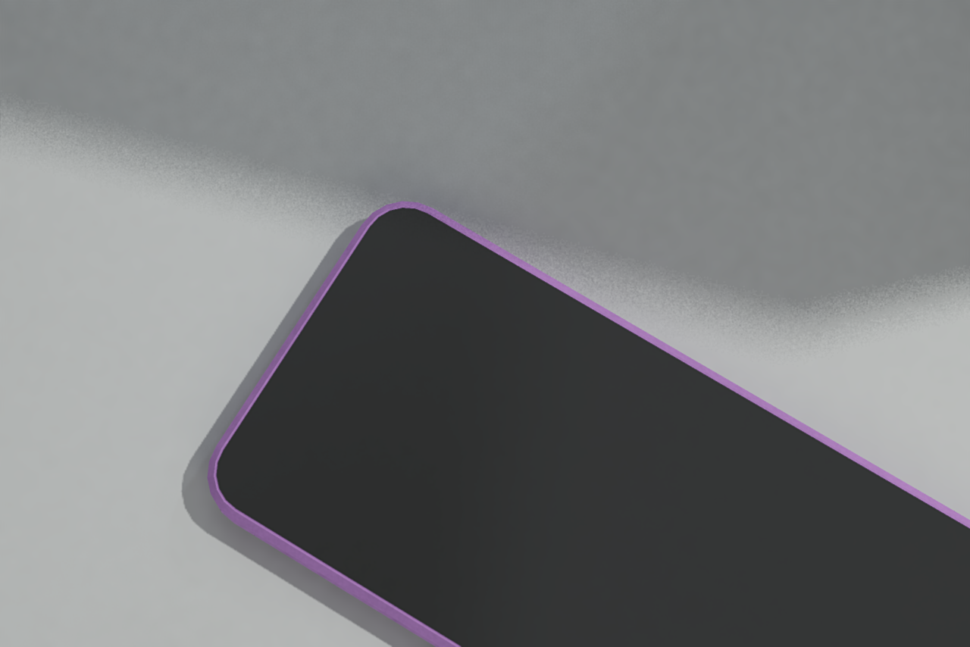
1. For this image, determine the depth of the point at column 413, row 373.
The camera is 403 millimeters from the point at column 413, row 373.
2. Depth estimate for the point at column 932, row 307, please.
I'd say 417 millimeters.
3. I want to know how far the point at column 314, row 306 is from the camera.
407 millimeters from the camera.
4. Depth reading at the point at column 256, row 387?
Around 403 millimeters.
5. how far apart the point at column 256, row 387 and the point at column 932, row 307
Best guess: 142 millimeters.
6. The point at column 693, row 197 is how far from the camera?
Its depth is about 423 millimeters.
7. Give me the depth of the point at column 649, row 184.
Looks like 424 millimeters.
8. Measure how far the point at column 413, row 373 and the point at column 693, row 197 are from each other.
72 millimeters or so.
